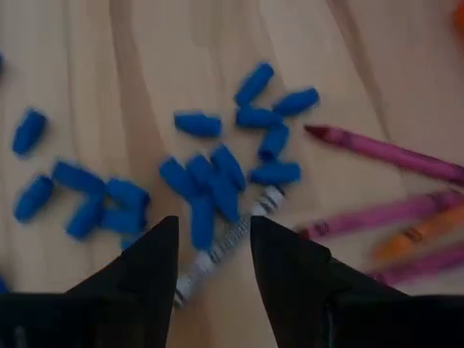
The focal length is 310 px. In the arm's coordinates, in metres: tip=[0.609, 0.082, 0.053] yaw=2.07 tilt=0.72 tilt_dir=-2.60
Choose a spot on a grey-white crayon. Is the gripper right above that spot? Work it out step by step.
Grey-white crayon: at (224, 249)
Spot straight below the gripper: (218, 248)
Gap right in the picture ≈ 0.004 m
Gap up in the picture ≈ -0.001 m
Picture right, in the arm's axes = (cos(yaw), sin(yaw)) = (cos(2.07), sin(2.07)) = (-0.479, 0.878)
Picture up, in the arm's axes = (-sin(yaw), cos(yaw)) = (-0.878, -0.479)
Move = gap right × picture right + gap up × picture up = 0.004 × (-0.479, 0.878) + (-0.001) × (-0.878, -0.479) = (-0.001, 0.004) m
Goal = tip + move = (0.609, 0.082) + (-0.001, 0.004) = (0.608, 0.086) m
Distance to move = √((-0.001)² + 0.004²) = 0.004 m
Lined up (within 0.02 m)? 0.004 < 0.02, so yes
